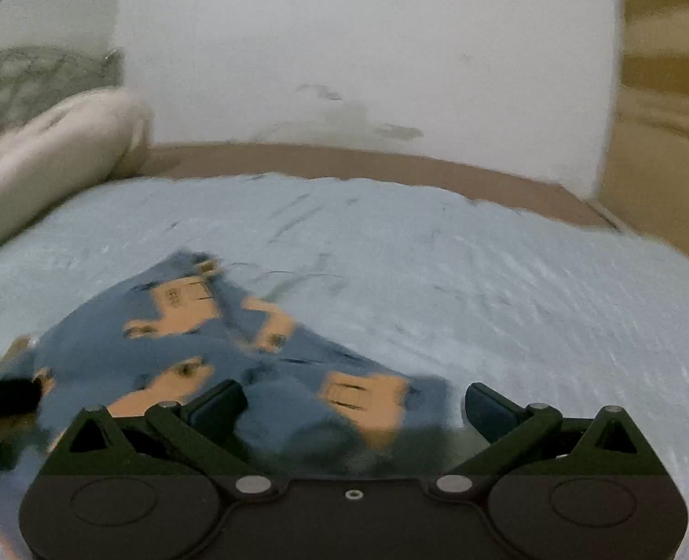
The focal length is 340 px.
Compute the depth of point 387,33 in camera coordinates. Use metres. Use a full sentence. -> From where the picture was taken, point 387,33 is about 1.003 metres away.
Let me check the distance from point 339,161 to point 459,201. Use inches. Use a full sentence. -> Point 339,161 and point 459,201 sit about 24.5 inches from each other.
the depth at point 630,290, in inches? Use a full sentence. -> Point 630,290 is at a depth of 10.6 inches.
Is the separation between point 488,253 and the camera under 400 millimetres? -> yep
